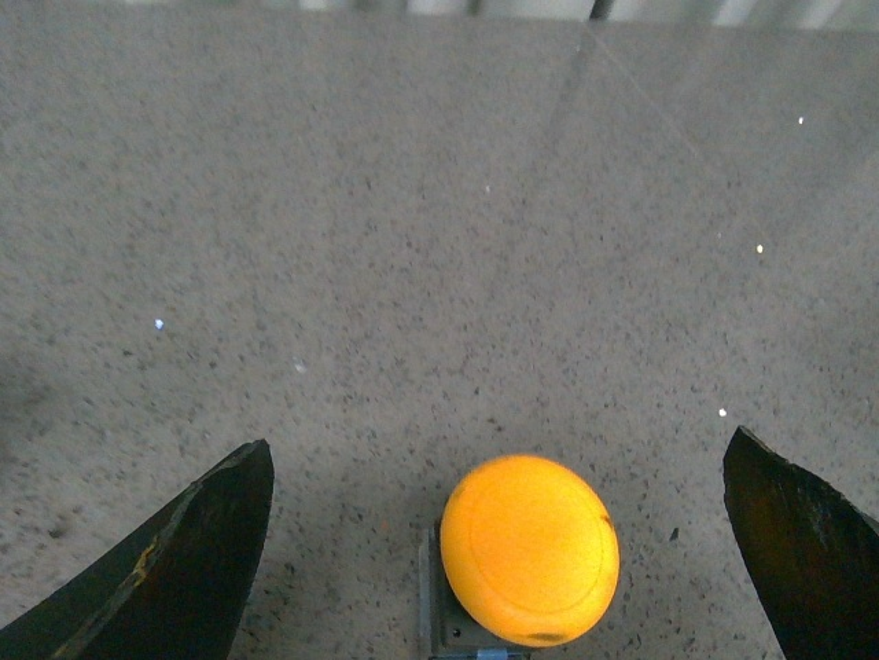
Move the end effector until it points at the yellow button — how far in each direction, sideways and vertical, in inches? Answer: Move 0.3 inches to the right and 0.7 inches down.
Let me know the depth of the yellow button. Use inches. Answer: It's about 4.1 inches away.
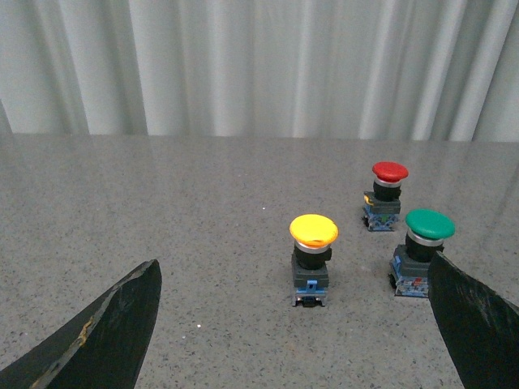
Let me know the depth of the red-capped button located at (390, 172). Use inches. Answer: It's about 13.7 inches away.
